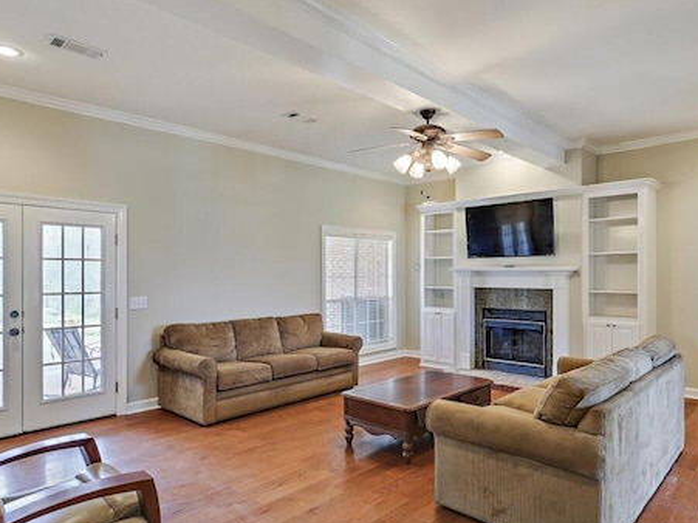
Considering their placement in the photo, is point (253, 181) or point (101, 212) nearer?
point (101, 212)

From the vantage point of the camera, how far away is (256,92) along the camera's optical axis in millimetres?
4337

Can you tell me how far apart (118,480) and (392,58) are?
2956 mm

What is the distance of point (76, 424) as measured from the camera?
4.65 meters

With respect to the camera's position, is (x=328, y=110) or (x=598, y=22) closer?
(x=598, y=22)

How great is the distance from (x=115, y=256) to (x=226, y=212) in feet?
4.40

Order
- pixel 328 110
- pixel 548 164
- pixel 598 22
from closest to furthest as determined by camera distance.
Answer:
pixel 598 22 → pixel 328 110 → pixel 548 164

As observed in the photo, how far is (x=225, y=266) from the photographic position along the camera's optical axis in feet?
19.0

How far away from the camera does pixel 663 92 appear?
4.17 metres

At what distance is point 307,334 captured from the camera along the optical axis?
6.16 m

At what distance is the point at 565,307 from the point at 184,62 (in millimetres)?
4857

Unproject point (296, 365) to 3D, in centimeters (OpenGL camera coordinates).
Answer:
(-56, -114, -524)

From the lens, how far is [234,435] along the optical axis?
14.1ft

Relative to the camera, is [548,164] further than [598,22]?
Yes

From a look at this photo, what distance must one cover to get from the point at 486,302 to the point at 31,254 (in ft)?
17.4

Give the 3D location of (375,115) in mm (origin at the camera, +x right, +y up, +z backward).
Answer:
(272, 1463, -4903)

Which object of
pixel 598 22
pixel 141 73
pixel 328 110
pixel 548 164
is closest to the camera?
pixel 598 22

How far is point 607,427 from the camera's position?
7.38 feet

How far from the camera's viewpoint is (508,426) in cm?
251

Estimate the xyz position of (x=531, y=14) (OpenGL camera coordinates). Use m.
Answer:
(1.12, 1.50, -2.96)

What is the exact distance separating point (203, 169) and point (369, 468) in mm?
3782

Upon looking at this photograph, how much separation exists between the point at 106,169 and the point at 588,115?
4.83 meters

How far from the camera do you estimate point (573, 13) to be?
9.61 ft
